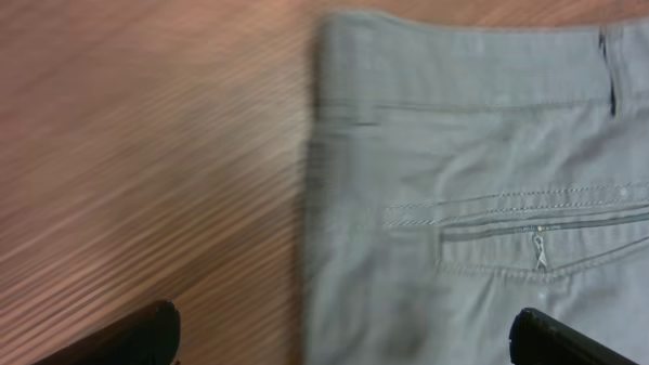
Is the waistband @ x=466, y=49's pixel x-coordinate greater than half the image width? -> yes
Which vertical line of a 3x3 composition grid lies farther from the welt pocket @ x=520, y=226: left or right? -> left
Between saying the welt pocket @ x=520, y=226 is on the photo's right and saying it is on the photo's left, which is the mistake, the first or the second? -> the second
